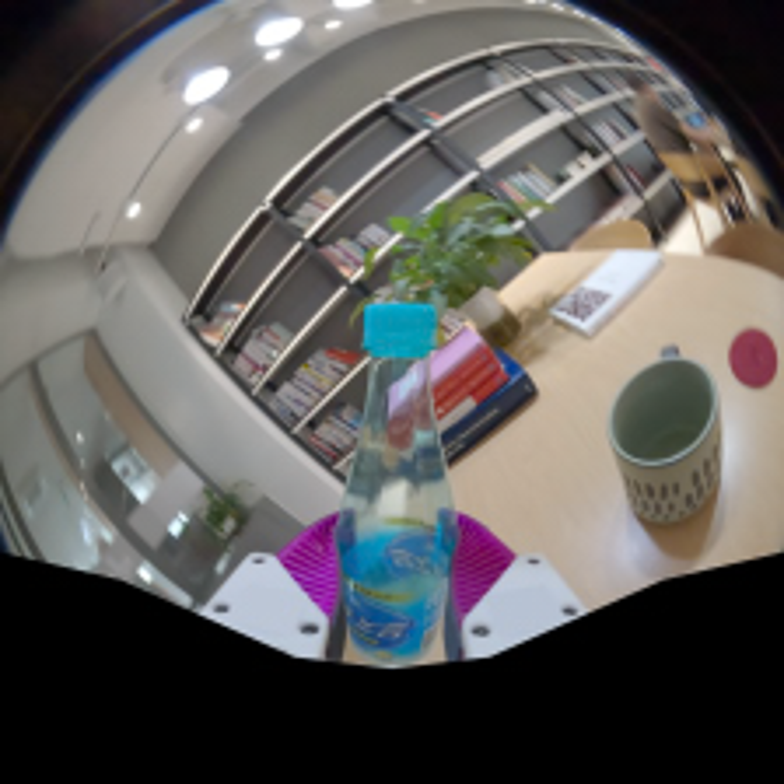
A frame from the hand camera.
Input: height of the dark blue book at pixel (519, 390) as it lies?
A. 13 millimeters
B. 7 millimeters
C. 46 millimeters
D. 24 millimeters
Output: C.
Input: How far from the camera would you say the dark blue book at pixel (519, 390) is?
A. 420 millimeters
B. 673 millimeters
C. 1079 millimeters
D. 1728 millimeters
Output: A.
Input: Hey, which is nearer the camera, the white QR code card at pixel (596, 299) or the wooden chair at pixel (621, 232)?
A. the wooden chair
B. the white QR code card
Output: B.
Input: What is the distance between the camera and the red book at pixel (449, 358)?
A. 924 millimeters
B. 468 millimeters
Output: B.
